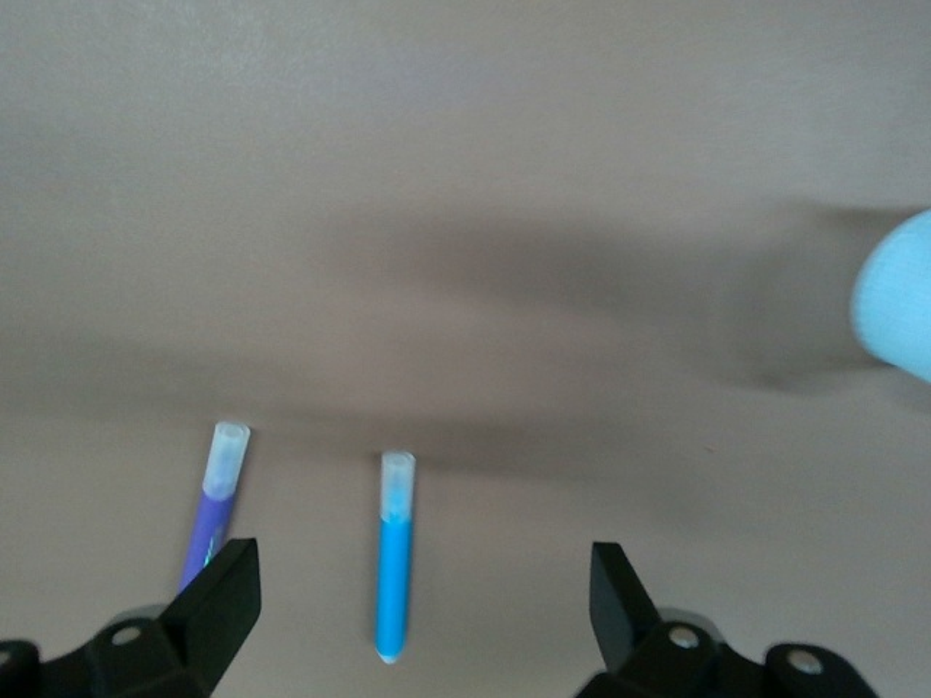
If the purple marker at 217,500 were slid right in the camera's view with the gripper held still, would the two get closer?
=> yes
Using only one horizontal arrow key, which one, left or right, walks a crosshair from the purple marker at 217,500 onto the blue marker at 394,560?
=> right
